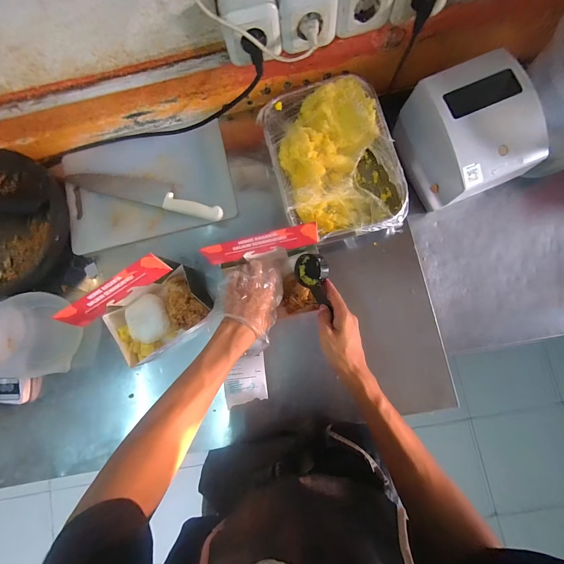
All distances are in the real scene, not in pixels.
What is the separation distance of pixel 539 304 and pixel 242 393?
64.1cm

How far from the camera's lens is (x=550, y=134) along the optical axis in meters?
0.49

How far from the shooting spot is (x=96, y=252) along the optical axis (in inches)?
23.39

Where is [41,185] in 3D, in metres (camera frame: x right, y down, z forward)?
(-0.486, -0.194, 0.574)

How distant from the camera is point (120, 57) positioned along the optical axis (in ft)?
1.47

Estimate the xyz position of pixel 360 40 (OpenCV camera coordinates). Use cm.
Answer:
(13.8, -42.3, 49.8)

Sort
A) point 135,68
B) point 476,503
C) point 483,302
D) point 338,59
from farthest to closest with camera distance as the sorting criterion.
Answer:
point 476,503 > point 483,302 > point 338,59 > point 135,68

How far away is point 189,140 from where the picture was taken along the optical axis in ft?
1.91

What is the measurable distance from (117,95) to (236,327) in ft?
1.56

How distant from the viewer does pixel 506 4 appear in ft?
1.56

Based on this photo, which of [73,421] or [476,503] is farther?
[476,503]

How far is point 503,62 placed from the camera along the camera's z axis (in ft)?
1.56

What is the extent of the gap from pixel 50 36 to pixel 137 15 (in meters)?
0.13

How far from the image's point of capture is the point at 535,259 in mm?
611

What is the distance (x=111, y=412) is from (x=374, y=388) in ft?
1.67

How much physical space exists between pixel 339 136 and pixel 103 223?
0.51m

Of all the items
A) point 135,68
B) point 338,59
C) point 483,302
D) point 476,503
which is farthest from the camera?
point 476,503

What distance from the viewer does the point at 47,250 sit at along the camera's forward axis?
55.3 centimetres

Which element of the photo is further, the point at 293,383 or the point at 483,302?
the point at 483,302

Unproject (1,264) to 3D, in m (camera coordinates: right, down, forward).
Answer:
(-0.559, -0.035, 0.567)

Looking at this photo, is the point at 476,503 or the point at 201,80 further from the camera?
the point at 476,503

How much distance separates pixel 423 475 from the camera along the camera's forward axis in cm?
33.9

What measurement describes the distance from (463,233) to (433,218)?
0.242ft
